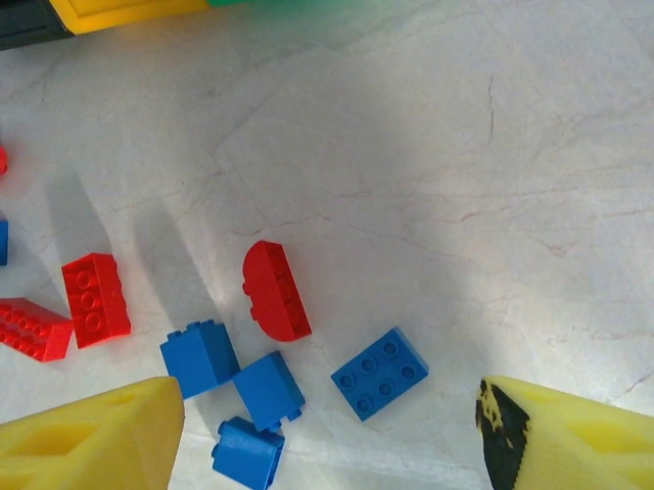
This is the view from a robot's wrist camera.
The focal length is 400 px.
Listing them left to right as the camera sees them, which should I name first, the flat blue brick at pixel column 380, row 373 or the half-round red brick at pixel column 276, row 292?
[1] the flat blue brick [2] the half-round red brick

2

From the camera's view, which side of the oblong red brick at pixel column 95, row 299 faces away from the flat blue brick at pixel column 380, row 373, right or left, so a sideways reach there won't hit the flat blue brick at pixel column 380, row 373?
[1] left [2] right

1

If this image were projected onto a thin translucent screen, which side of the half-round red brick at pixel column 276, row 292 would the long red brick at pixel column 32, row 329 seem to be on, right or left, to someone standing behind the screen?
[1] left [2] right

2

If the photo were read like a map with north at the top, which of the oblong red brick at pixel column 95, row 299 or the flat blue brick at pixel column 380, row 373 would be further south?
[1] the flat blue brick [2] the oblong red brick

1

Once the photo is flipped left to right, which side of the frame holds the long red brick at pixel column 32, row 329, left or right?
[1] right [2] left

1

